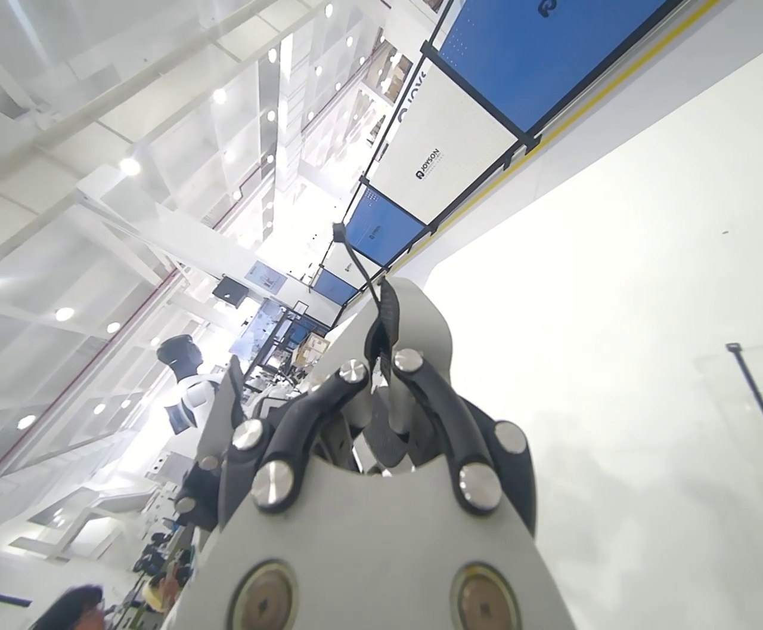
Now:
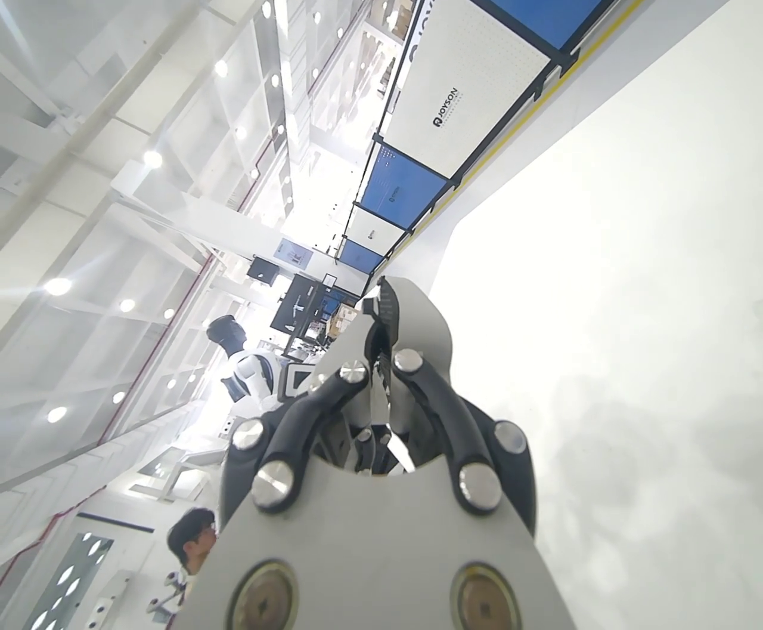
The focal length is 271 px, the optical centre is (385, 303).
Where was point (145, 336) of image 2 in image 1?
[78, 351]
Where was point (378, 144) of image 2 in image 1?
[363, 186]
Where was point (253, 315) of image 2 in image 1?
[211, 338]
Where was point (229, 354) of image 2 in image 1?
[178, 378]
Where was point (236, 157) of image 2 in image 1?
[221, 177]
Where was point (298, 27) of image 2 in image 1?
[299, 75]
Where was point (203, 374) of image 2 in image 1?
[140, 400]
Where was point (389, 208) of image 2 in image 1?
[368, 244]
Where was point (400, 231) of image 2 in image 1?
[377, 267]
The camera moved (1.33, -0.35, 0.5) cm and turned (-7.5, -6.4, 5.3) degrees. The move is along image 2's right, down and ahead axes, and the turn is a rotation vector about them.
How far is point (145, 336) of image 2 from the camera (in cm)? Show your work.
Same point in image 1: (78, 351)
Lens distortion: too large to triangulate
Estimated depth ≈ 479.9 cm
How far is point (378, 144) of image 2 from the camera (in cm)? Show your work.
Same point in image 1: (363, 186)
Lens distortion: small
With the camera's turn undone = (363, 186) rotated by (7.5, 6.4, -5.3) degrees = (380, 143)
Parallax in x = 380 - 378 = 2 px, too small to triangulate
Estimated depth ≈ 286.6 cm
